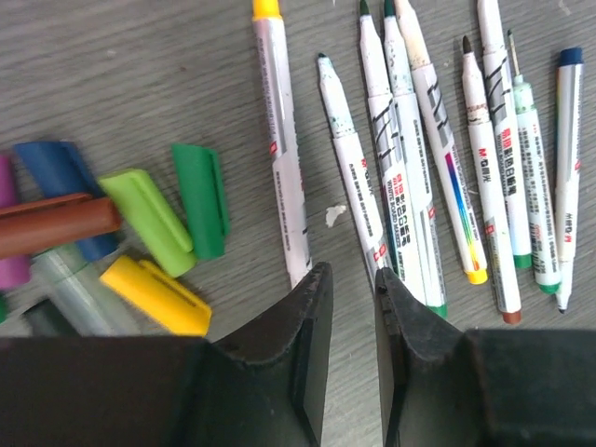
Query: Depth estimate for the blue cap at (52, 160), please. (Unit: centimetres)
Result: 12.4 cm
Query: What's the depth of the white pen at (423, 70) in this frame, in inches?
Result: 6.2 in
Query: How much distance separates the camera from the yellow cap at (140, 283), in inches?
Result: 5.5 in
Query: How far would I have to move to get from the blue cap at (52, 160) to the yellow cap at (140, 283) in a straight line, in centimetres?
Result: 4.7 cm
